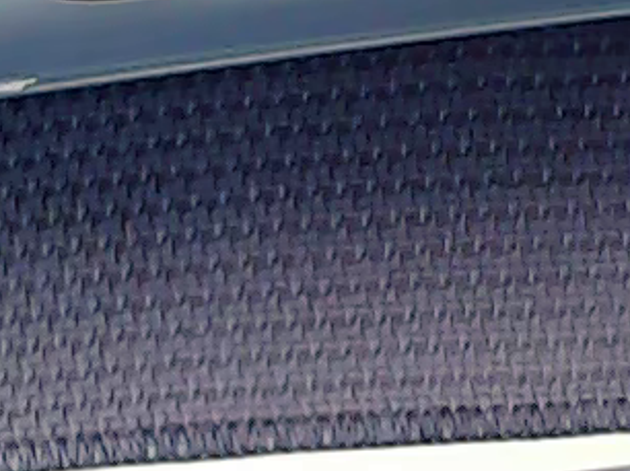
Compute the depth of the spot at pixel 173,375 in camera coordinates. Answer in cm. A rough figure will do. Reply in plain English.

Measured from the camera, the spot at pixel 173,375 is 23cm away.

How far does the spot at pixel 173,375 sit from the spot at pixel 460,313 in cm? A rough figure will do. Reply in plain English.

The spot at pixel 173,375 lies at a distance from the spot at pixel 460,313 of about 5cm.

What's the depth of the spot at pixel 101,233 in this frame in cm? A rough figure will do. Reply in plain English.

The spot at pixel 101,233 is at a depth of 23cm.

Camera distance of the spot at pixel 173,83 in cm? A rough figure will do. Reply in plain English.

The z-distance from the camera to the spot at pixel 173,83 is 22cm.

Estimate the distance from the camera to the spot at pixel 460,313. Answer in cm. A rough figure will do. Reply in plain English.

The depth at the spot at pixel 460,313 is 22cm.

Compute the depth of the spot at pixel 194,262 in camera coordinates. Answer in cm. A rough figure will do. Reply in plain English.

The image puts the spot at pixel 194,262 at a depth of 22cm.

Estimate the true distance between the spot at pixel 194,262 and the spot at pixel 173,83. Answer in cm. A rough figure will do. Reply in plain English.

In the real scene, the spot at pixel 194,262 and the spot at pixel 173,83 are separated by 3cm, point to point.

